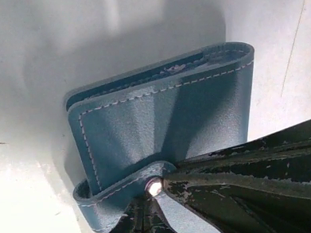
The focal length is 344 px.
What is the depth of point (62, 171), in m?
0.14
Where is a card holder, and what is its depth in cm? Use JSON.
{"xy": [165, 124], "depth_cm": 13.3}
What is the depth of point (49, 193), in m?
0.14
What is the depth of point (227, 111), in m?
0.14
